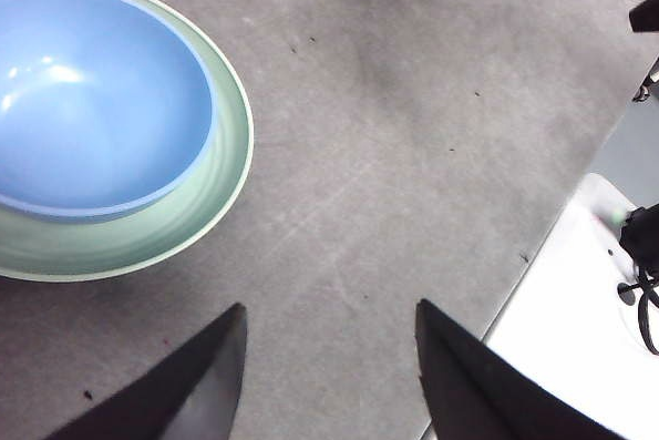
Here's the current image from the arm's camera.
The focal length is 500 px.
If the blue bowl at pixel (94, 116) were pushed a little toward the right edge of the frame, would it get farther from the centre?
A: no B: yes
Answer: A: no
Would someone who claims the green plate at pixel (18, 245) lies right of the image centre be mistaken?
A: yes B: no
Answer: A: yes
